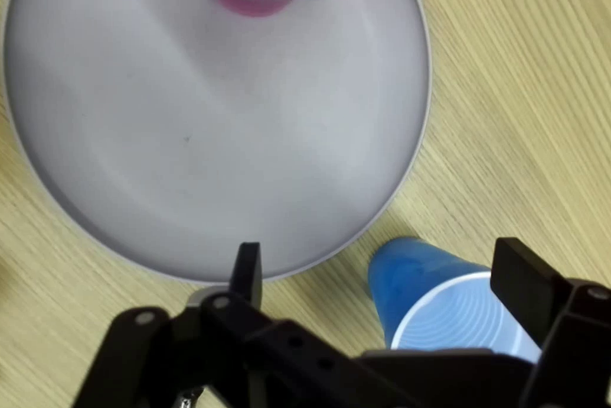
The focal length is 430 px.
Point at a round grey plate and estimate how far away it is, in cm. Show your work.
Location: (219, 126)
Edge pixels: (20, 141), (419, 141)
Size in pixels = 419 - 20 = 399 px
Physical size ≈ 25.7 cm
Depth = focal length × physical size / size in pixels = 430 × 25.7 / 399 = 27.7 cm
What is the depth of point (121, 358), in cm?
9.4
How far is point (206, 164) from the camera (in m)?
0.293
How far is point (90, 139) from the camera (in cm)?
28.2
